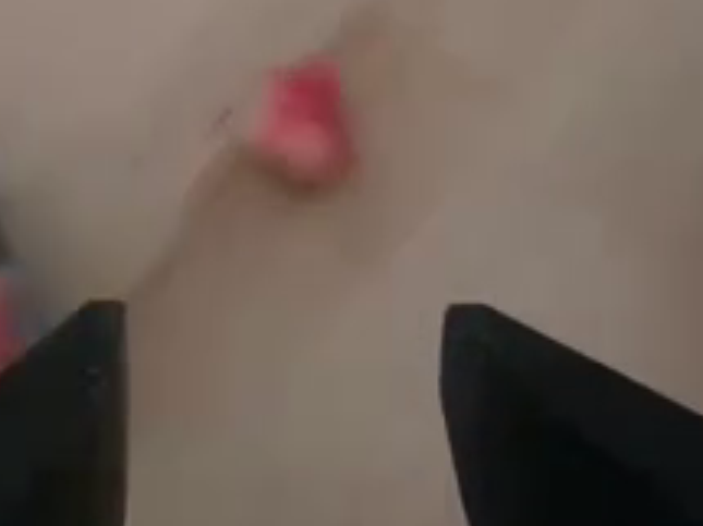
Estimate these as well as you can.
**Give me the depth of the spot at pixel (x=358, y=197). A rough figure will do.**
0.26 m

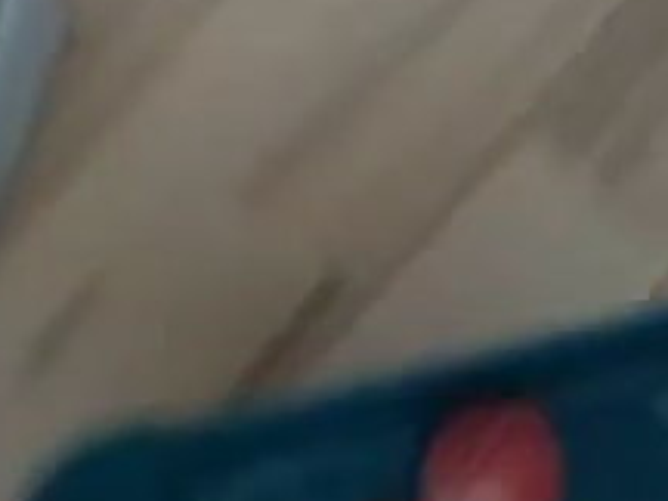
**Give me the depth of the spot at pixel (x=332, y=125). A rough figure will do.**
0.22 m

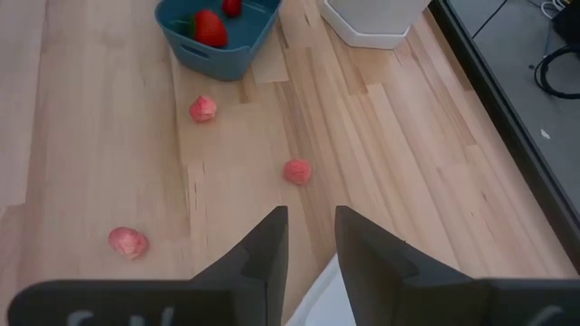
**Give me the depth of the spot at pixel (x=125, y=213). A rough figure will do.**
0.27 m

